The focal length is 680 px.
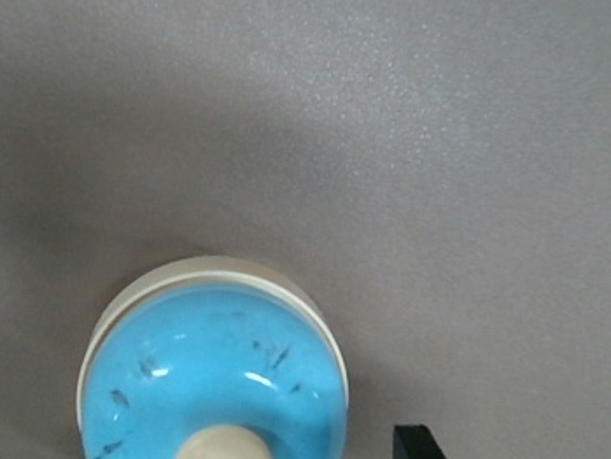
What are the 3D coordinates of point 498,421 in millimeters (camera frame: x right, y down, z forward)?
(49, 49, 183)

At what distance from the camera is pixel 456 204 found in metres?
0.17

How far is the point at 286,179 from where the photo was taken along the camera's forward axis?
162mm

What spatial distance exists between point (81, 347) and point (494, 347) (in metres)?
0.10

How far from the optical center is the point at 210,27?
0.498 feet

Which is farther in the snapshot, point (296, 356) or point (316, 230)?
point (316, 230)

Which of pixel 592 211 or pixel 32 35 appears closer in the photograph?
pixel 32 35

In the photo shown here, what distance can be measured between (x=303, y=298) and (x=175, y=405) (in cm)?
4.4

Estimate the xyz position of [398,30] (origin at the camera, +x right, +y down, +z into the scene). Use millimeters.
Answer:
(21, -47, 159)

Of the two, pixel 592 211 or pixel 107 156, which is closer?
pixel 107 156

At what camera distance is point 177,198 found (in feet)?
0.52

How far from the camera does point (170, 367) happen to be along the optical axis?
134mm

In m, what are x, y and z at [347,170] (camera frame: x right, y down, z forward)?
(0.010, -0.014, 0.164)

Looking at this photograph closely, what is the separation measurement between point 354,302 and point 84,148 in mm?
75

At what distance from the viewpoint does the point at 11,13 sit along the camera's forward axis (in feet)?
0.47

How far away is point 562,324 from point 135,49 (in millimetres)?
126

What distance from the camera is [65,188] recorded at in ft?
0.51

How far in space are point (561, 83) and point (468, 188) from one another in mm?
34

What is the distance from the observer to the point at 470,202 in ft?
0.56

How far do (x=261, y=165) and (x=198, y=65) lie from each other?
2.8 centimetres

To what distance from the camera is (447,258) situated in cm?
17.2
